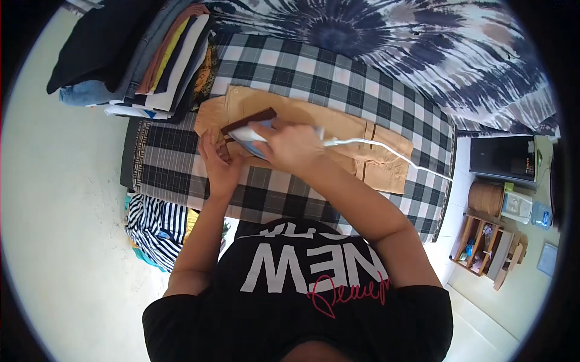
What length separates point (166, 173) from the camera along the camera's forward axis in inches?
16.58

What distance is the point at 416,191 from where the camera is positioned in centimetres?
49.6

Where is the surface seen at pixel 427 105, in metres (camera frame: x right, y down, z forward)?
(0.516, -0.285, 0.463)

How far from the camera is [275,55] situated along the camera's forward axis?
1.337 ft

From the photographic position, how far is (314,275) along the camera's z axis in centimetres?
24.0

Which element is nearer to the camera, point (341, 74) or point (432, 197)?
point (341, 74)

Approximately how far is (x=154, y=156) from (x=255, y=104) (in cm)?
30.6

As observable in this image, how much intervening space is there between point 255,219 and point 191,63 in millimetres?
385

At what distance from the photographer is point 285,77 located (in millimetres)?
418

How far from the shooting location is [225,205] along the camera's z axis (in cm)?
36.1

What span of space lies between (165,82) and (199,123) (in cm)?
16.2

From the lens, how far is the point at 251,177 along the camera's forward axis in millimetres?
442

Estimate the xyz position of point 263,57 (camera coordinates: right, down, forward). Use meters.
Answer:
(-0.049, -0.340, 0.405)

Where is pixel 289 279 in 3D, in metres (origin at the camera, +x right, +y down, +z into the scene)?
(0.010, 0.130, 0.231)

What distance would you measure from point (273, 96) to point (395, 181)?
1.345 ft

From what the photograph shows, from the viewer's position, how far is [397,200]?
0.488 metres

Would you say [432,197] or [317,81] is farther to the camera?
[432,197]

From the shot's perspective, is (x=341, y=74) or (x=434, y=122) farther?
(x=434, y=122)

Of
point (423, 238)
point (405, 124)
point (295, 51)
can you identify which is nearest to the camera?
point (295, 51)

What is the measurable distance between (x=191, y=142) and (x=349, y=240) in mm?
416

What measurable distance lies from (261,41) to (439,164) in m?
0.710

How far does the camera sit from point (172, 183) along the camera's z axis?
424 millimetres

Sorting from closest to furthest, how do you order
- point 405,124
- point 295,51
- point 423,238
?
point 295,51
point 405,124
point 423,238
